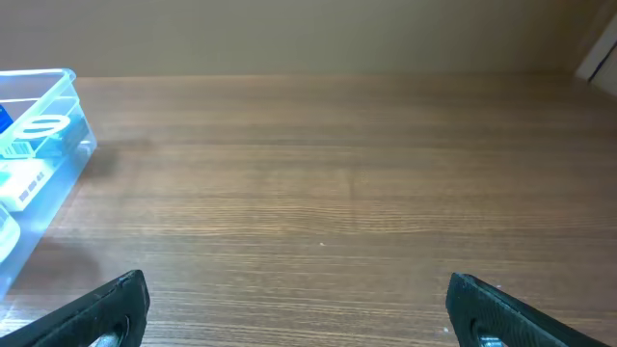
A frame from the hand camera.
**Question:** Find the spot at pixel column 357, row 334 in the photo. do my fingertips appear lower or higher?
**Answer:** higher

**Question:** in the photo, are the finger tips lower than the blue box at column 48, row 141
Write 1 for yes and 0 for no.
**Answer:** 1

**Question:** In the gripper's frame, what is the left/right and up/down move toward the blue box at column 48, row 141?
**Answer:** left 26.2 centimetres / down 3.0 centimetres

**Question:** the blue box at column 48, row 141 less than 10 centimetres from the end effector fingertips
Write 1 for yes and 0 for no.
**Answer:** 0

